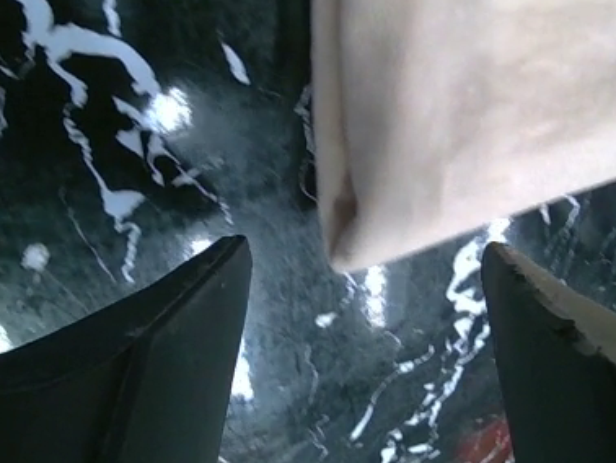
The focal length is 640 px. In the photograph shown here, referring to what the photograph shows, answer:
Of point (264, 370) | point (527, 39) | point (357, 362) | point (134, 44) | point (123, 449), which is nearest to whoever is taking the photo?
point (123, 449)

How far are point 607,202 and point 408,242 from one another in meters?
0.123

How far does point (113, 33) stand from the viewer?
120 mm

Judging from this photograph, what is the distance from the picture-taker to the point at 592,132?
0.561 feet

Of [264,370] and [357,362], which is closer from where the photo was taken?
[264,370]

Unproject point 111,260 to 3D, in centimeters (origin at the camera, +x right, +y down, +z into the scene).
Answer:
(-4.5, 0.6, 15.2)

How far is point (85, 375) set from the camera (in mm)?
74

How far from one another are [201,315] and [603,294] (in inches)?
9.40

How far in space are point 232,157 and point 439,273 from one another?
97 millimetres

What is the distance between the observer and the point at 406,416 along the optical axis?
0.269m

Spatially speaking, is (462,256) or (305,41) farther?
(462,256)

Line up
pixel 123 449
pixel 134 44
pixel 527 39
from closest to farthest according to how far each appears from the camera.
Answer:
pixel 123 449 → pixel 134 44 → pixel 527 39

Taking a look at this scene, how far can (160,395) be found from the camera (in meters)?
0.094

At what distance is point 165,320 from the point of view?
9.8 centimetres

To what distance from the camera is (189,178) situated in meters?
0.147

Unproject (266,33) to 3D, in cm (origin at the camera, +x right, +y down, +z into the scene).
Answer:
(-0.9, -4.2, 13.3)

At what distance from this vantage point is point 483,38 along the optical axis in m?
0.138

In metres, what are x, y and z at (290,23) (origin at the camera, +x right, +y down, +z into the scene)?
(-0.004, -0.045, 0.134)

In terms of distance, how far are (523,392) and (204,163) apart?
0.083 meters

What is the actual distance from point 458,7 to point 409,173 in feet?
0.129

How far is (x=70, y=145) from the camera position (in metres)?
0.130

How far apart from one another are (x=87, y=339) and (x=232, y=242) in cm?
5.7

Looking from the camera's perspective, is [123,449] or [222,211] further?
[222,211]
